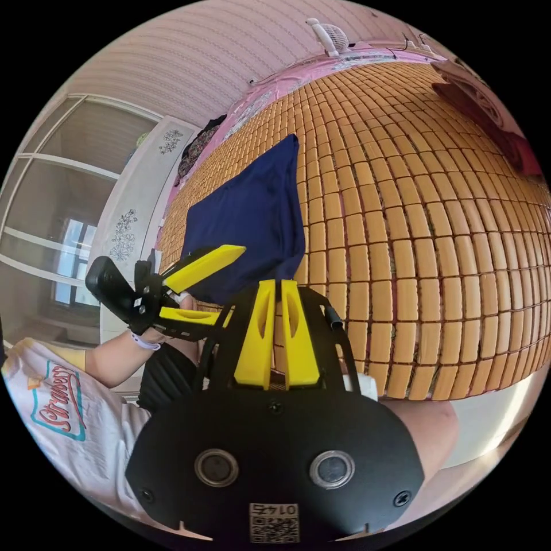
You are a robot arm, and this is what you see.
(1) depth from camera for the spot at [284, 228]
Measure in centimeters. Leave out the unit.
Solution: 20
(2) Compared with the spot at [355, 179], is the spot at [383, 249] farther from the camera? Answer yes or no.
Solution: No
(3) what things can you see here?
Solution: there's a dark blue cloth, a tan tiled mat, black and yellow grippers, a person in a white t-shirt, a white cabinet with glass panes and a small white fan.
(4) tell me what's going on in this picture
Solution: a fisheye view of a bed covered with a tan tiled mat, where a person holding black and yellow grippers is by a dark blue cloth.
(5) Looking at this photo, what's the depth of the mat at [414, 229]? Measure in centimeters. Leave out the unit.
Solution: 12
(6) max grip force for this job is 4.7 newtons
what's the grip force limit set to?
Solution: 4.7 newtons
(7) Does the gap between the lens and the spot at [334, 228] exceed 30 centimeters? Answer yes or no.
Solution: No
